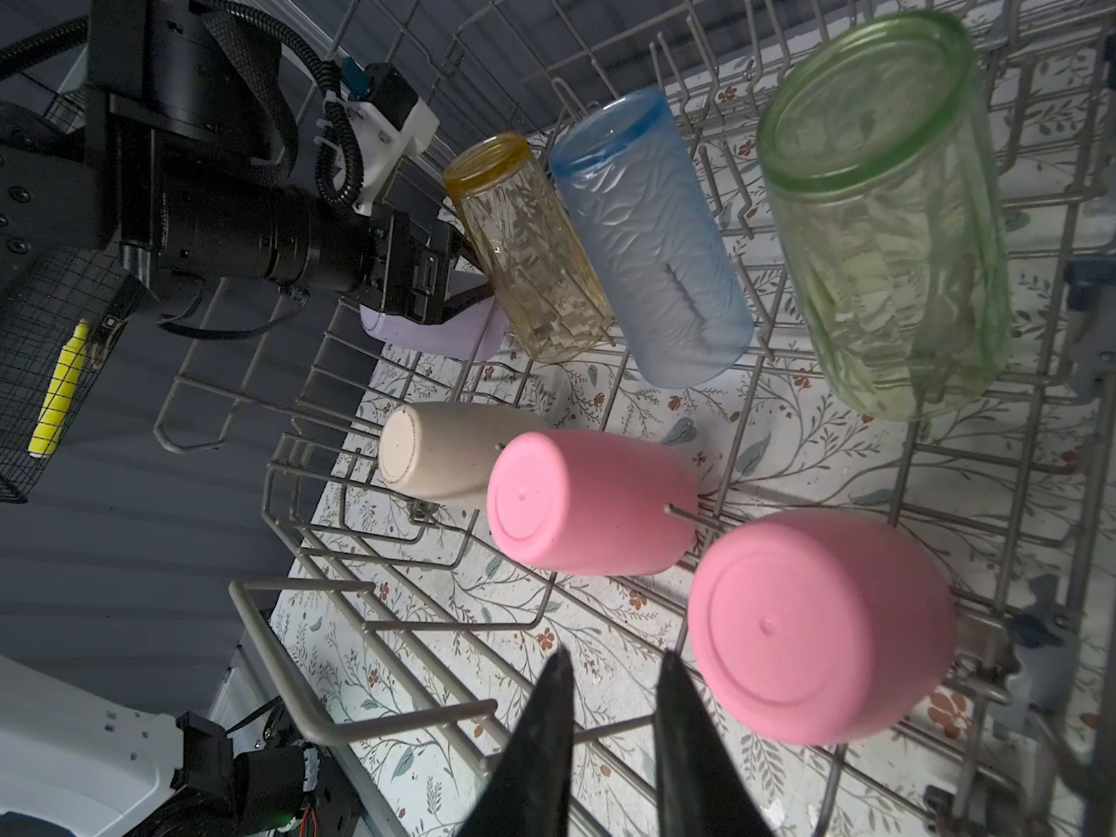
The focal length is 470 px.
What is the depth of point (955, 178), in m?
0.126
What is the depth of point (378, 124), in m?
0.297
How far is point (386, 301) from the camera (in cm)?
31.0
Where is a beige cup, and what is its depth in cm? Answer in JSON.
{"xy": [440, 446], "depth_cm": 27.9}
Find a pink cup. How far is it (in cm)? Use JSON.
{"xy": [584, 489], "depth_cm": 20.7}
